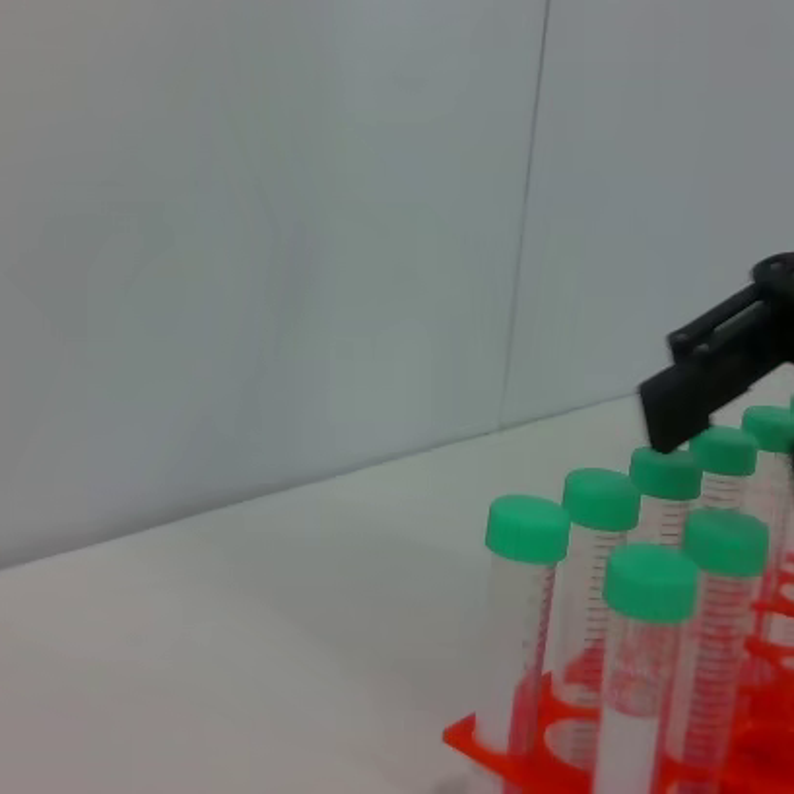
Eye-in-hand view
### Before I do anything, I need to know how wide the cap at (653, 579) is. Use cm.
about 2.1 cm

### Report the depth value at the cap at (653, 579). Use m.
about 0.278 m

